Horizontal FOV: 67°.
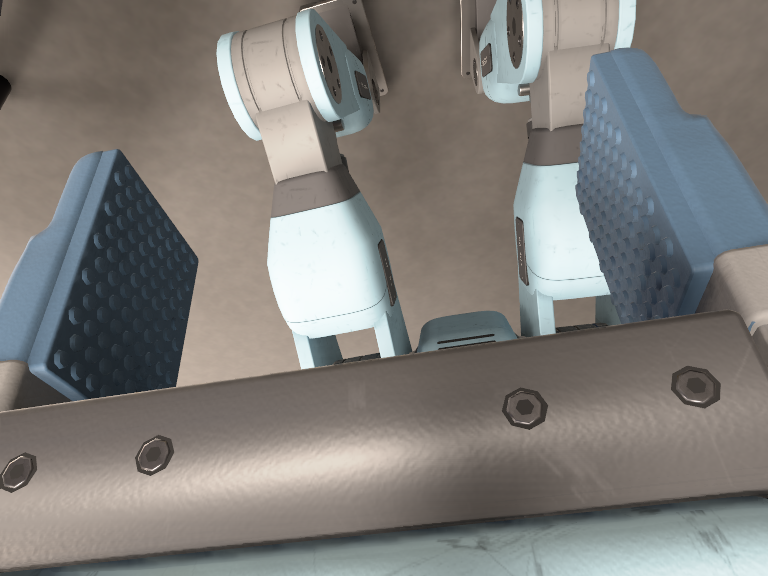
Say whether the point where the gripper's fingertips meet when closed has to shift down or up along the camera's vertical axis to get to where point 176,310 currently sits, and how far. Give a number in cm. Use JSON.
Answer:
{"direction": "down", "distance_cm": 3.1}

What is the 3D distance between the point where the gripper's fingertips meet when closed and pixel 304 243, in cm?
56.4

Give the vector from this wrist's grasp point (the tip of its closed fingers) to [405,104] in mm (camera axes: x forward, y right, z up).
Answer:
(1172, 53, 389)

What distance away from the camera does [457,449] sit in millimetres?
62

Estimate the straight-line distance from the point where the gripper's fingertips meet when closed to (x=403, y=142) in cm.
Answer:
130.1

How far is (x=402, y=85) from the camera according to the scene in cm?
126.1

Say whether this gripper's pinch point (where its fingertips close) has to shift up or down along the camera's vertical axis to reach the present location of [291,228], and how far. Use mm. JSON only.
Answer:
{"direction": "up", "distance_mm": 45}

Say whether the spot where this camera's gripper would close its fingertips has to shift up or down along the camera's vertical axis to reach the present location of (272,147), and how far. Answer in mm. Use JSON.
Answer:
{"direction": "up", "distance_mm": 143}

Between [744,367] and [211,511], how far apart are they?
59 millimetres

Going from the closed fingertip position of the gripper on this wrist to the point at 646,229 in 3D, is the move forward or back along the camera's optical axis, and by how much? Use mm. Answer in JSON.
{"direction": "back", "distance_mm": 37}

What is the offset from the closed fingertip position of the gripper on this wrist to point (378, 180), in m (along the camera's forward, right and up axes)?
(1.353, -0.010, 0.251)

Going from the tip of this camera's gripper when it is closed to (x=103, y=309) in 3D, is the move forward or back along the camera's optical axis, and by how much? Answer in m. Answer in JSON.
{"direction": "back", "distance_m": 0.024}

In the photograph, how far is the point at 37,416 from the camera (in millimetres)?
74

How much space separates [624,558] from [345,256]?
0.632 metres

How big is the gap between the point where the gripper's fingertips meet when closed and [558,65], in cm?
59.1

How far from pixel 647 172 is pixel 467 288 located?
1807 mm

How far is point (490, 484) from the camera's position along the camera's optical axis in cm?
5.9

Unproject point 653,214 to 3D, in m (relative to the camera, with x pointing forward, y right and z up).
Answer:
(0.088, 0.041, 0.011)

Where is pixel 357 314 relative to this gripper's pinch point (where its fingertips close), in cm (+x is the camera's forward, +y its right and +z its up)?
(57.5, -2.8, -5.8)

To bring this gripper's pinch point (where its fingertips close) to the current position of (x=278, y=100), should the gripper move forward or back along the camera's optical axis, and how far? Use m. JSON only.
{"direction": "forward", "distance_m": 0.541}
